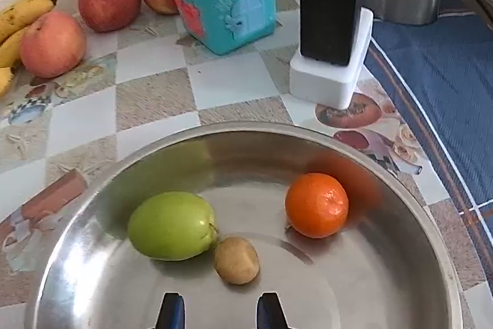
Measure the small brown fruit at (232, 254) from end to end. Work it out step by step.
Real size ≈ 2.7 cm
Edge pixels: (224, 238), (246, 282)
Size in pixels = √((246 − 224)² + (282 − 238)²) = 49 px
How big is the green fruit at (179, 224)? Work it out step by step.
Real size ≈ 5.0 cm
Edge pixels: (128, 233), (215, 219)
Size in pixels = √((215 − 128)² + (233 − 219)²) = 88 px
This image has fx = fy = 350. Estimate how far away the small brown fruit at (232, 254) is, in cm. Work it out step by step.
Depth = focal length × real size / size in pixels = 350 × 2.7 / 49 = 19.3 cm
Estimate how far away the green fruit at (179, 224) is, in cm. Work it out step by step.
Depth = focal length × real size / size in pixels = 350 × 5.0 / 88 = 19.9 cm
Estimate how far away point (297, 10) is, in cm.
31.7
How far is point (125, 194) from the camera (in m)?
0.21
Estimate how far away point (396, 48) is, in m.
0.27
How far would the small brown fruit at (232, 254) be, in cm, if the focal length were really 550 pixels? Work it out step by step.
Depth = focal length × real size / size in pixels = 550 × 2.7 / 49 = 30.3 cm
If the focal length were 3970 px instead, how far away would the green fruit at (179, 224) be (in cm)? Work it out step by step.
Depth = focal length × real size / size in pixels = 3970 × 5.0 / 88 = 225.6 cm
